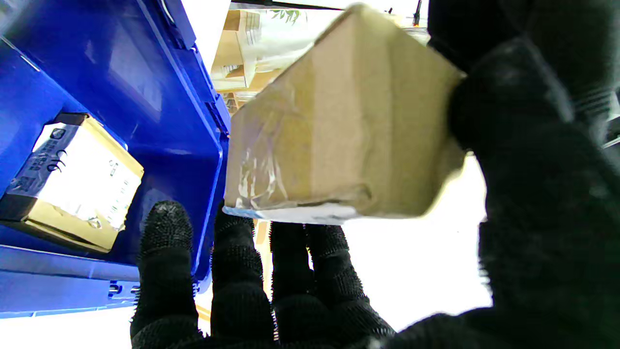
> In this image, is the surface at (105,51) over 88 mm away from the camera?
Yes
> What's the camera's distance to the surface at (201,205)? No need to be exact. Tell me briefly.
Roughly 336 mm from the viewpoint.
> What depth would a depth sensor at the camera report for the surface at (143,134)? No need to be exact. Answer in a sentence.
I'd estimate 329 mm.
